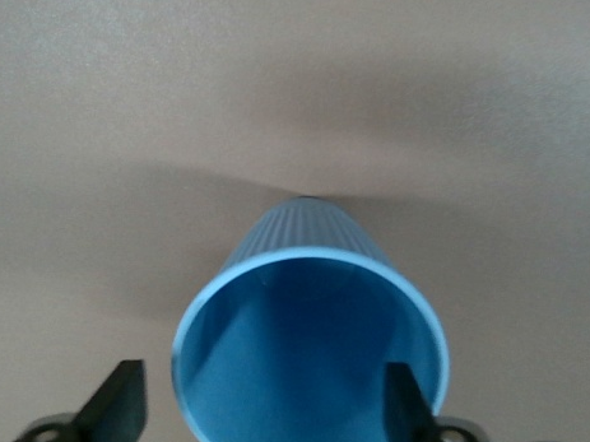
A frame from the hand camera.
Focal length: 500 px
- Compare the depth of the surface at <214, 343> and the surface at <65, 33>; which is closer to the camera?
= surface at <214, 343>
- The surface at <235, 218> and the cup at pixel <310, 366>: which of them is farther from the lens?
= surface at <235, 218>
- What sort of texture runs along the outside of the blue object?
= Narrow ridges running lengthwise
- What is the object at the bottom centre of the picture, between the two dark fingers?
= It is a blue cup, seen looking into its open end.
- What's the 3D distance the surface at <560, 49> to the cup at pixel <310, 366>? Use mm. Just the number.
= 175
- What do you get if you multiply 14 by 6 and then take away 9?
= Seventy-five
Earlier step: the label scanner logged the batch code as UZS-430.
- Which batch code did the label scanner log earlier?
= The label scanner logged batch code UZS-430.
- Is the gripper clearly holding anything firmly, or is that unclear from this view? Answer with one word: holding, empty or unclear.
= Unclear
